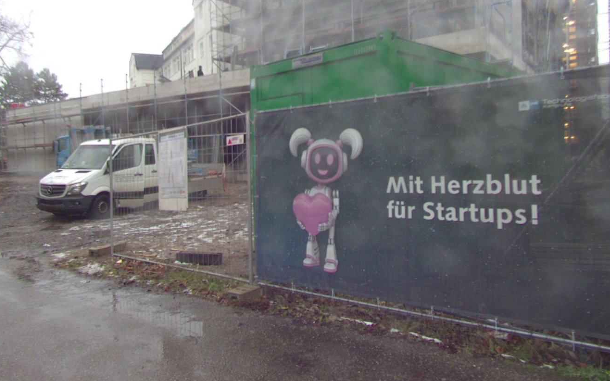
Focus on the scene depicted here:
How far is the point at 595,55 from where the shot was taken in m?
63.3

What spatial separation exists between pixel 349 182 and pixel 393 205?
1.60ft

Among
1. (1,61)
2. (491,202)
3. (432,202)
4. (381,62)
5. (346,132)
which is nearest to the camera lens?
(491,202)

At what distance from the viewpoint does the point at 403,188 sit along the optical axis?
3993 mm

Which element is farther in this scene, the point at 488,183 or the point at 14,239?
the point at 14,239

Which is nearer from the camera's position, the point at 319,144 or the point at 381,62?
the point at 319,144

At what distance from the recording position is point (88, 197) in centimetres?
1233

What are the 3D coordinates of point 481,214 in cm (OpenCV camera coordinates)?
(132, 17, 359)

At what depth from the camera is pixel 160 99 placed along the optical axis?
90.1 feet

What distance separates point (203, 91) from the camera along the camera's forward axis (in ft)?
83.5

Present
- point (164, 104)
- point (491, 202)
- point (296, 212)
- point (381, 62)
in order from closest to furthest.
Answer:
point (491, 202) → point (296, 212) → point (381, 62) → point (164, 104)

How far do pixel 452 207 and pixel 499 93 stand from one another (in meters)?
4.12

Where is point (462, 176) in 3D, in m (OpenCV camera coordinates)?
(1.21, -0.11, 3.66)

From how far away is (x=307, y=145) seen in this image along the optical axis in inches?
181

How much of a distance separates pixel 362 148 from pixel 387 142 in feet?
0.76

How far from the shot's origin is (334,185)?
4.34m

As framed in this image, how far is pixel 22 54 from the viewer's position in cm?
1976

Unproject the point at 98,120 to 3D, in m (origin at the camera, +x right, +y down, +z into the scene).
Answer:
(-16.40, -5.42, 35.49)

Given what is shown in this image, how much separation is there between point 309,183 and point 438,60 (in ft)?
8.39

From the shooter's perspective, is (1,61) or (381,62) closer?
(381,62)

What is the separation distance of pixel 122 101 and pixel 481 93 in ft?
90.1

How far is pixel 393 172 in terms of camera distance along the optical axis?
13.4ft

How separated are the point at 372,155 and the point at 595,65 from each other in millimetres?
72201
